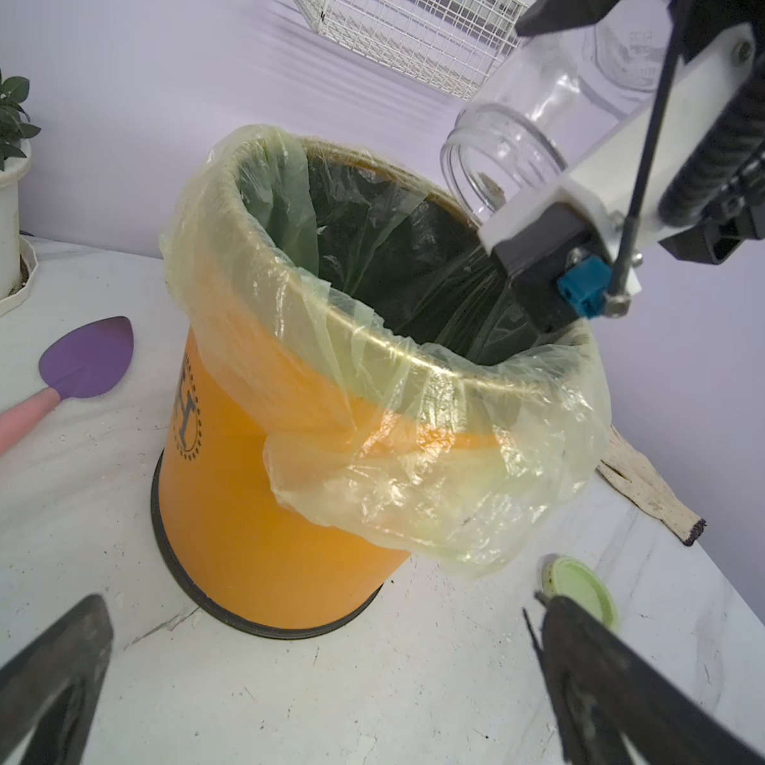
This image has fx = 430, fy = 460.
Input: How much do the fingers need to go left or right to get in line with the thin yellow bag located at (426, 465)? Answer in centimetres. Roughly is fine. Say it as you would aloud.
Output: right: three centimetres
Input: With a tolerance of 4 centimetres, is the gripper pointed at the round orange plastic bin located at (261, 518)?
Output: no
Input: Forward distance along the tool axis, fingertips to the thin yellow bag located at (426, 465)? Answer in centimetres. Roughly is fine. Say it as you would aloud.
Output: six centimetres
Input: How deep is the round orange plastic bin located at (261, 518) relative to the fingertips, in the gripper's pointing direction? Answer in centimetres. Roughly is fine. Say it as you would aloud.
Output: twelve centimetres
